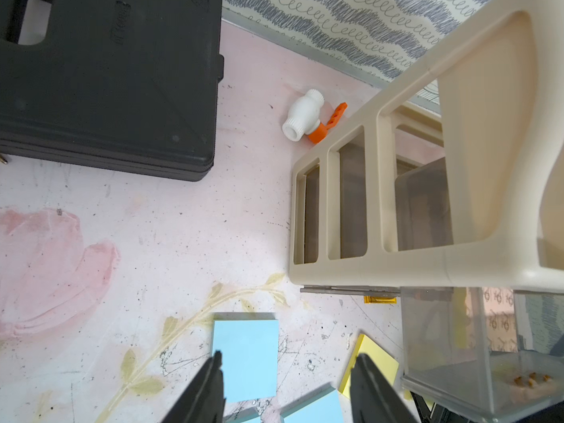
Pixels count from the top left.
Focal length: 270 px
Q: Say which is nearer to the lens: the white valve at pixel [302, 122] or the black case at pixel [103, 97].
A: black case
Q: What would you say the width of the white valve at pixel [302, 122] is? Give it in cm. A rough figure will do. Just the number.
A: 5
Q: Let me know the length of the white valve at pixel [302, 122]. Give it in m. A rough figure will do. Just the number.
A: 0.07
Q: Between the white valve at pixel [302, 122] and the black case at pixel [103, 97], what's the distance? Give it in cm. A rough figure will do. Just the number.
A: 23
